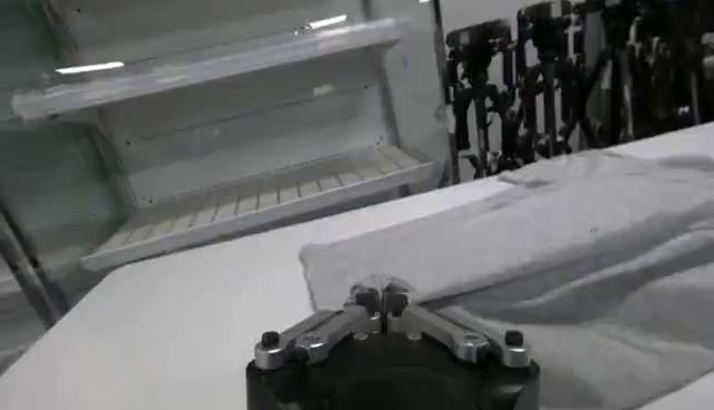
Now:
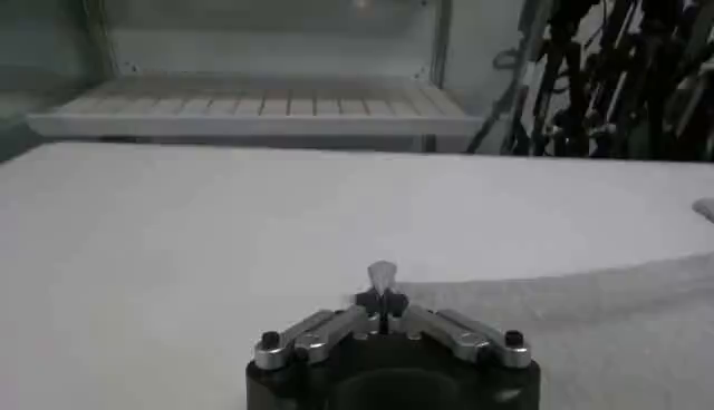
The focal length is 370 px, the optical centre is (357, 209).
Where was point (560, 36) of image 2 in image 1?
[477, 83]
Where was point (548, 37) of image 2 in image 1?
[469, 86]
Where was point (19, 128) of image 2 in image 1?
[76, 271]
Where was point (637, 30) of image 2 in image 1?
[537, 61]
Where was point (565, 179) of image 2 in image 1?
[480, 193]
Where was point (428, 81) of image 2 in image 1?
[388, 144]
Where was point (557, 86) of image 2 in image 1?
[487, 120]
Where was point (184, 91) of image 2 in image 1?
[194, 207]
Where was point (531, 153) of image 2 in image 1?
[485, 175]
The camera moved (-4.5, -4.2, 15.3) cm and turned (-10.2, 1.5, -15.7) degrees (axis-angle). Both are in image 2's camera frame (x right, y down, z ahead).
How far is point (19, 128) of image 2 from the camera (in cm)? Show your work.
Match in image 1: (76, 271)
Lens distortion: small
With the camera's turn undone = (76, 271) rotated by (10.2, -1.5, 15.7) degrees = (62, 125)
Shift in x = 62 − 19 = 43 px
Pixels from centre = 62 − 357 = -295 px
Depth = (focal length × move right − pixels from centre × move ahead) ÷ shift = (370 × (-4.5) − (-295) × 15.3) ÷ 43 = (-1665 − (-4513.5)) ÷ 43 = 2848.5 ÷ 43 = 66.2 cm
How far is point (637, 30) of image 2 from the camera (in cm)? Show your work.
Match in image 1: (537, 61)
Lens distortion: small
With the camera's turn undone = (537, 61) rotated by (10.2, -1.5, 15.7) degrees = (584, 41)
Shift in x = 584 − 637 = -53 px
Pixels from centre = 584 − 357 = 227 px
Depth = (focal length × move right − pixels from centre × move ahead) ÷ shift = (370 × (-4.5) − 227 × 15.3) ÷ (-53) = (-1665 − 3473.1) ÷ (-53) = -5138.1 ÷ (-53) = 96.9 cm
